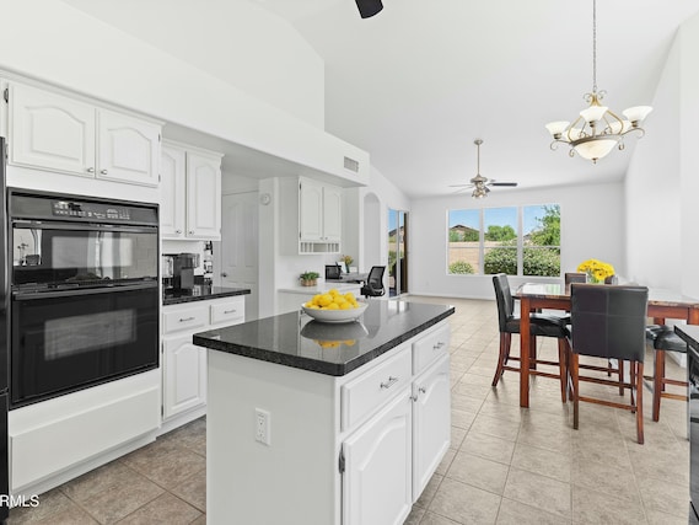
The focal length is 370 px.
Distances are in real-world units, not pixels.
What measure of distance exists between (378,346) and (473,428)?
174cm

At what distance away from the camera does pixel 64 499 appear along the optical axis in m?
1.88

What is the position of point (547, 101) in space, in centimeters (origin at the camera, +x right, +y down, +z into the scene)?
(263, -214, 502)

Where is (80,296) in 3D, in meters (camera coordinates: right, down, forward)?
(-1.47, 0.19, 2.02)

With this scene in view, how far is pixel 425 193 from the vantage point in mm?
9499

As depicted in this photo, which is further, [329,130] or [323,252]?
[329,130]

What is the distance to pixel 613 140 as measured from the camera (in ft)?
9.87

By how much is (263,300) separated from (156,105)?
255 cm

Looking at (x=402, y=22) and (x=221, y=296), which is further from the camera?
(x=402, y=22)

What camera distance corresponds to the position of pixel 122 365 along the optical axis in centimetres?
221

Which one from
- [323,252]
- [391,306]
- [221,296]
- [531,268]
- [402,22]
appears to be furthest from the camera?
[531,268]

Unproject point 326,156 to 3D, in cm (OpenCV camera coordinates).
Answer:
(-25, -115, 406)

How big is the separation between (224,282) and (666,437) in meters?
4.52

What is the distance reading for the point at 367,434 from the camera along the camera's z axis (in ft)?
4.34

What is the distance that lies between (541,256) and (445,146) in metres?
4.10

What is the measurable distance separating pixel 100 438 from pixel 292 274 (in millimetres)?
2789

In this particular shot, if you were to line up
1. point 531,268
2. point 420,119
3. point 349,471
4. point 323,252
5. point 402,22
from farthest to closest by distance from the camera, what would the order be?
1. point 531,268
2. point 420,119
3. point 323,252
4. point 402,22
5. point 349,471

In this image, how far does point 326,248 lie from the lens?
16.0ft

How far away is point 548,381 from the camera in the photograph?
3625 mm

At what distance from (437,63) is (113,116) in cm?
367

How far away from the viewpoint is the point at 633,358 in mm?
2541

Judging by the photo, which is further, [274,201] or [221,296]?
[274,201]

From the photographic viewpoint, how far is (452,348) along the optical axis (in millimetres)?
4829
